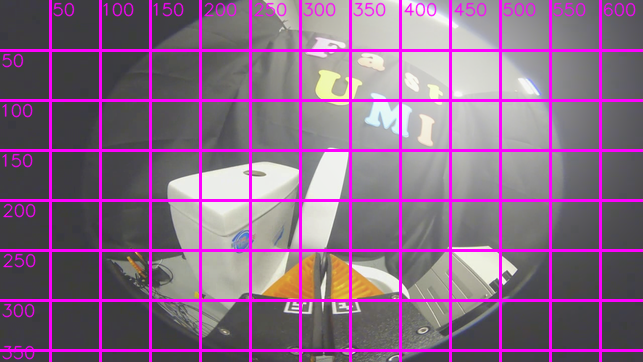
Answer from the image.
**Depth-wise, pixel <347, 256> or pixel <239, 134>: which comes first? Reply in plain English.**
Of pixel <347, 256> and pixel <239, 134>, nearest the camera position is pixel <239, 134>.

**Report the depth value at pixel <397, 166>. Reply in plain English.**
Along the camera's viewing axis, pixel <397, 166> is 1074 millimeters out.

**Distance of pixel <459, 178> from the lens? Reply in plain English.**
From where the picture was taken, pixel <459, 178> is about 895 millimeters away.

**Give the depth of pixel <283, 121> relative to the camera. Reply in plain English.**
The depth of pixel <283, 121> is 939 millimeters.

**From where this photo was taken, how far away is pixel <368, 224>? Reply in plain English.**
The estimated depth of pixel <368, 224> from the camera is 1134 millimeters.

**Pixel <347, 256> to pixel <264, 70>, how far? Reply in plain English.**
The vector from pixel <347, 256> to pixel <264, 70> has a length of 1741 millimeters.

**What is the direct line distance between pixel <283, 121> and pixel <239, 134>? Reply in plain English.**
Measured in 3D, the distance from pixel <283, 121> to pixel <239, 134> is 294 millimeters.

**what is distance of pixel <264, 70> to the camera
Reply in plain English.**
Seen from the camera, pixel <264, 70> lies at a depth of 809 millimeters.

